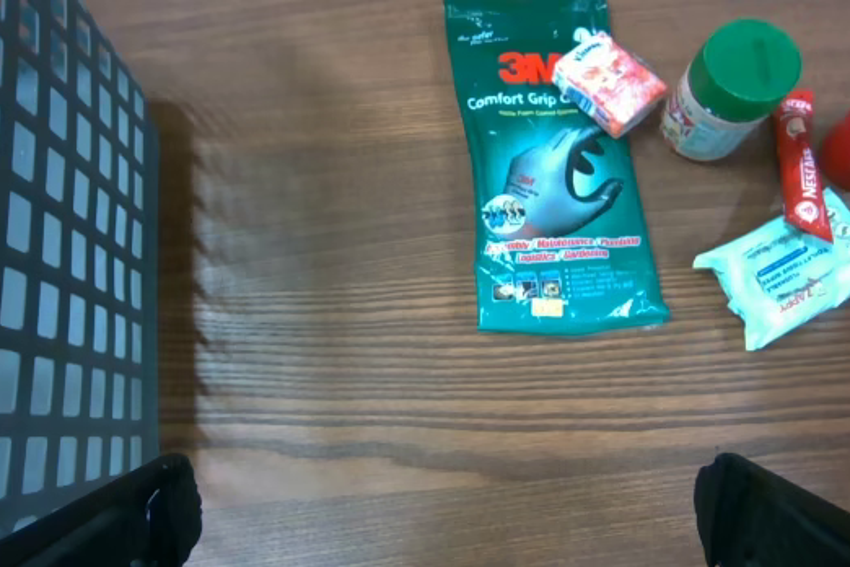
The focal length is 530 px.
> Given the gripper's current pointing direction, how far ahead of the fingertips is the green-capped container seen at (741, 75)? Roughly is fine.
30 centimetres
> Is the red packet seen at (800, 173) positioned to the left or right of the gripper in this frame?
Right
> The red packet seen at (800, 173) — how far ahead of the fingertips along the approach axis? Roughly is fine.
31 centimetres
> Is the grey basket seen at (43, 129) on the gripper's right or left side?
Left
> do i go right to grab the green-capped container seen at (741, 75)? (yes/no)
Yes
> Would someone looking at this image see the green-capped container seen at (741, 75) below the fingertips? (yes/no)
No
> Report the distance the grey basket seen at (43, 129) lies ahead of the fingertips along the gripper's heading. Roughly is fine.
21 centimetres
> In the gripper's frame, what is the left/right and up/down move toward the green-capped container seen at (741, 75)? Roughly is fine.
Right: 19 centimetres and up: 5 centimetres
